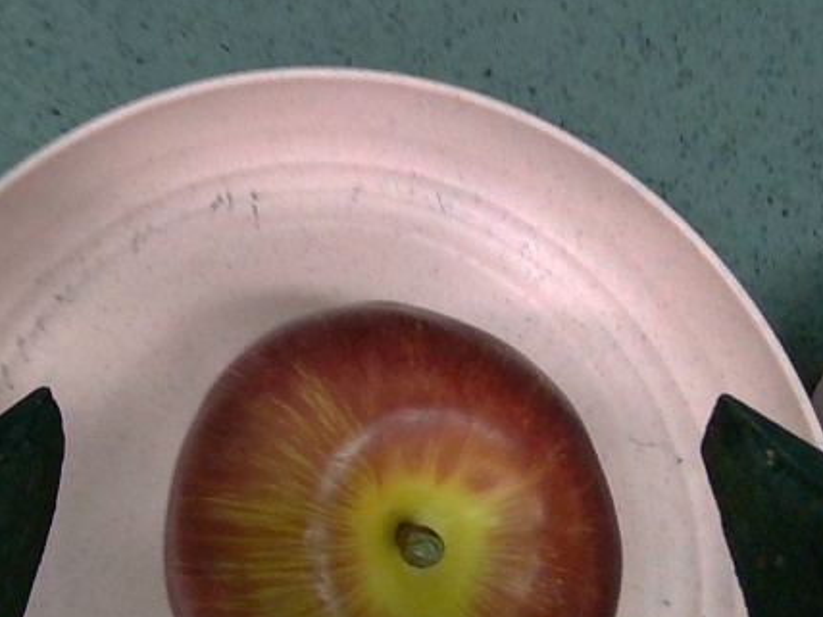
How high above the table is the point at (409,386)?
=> approximately 78 mm
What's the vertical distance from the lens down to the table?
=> approximately 191 mm
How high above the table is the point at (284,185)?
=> approximately 16 mm
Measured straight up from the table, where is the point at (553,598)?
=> approximately 75 mm
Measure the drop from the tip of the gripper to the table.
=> approximately 91 mm
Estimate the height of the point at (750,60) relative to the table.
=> approximately 0 mm
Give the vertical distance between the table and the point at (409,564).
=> approximately 77 mm
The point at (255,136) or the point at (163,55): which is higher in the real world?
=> the point at (255,136)
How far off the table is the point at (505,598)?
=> approximately 76 mm
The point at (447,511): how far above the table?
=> approximately 77 mm
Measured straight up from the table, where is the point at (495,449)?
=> approximately 78 mm
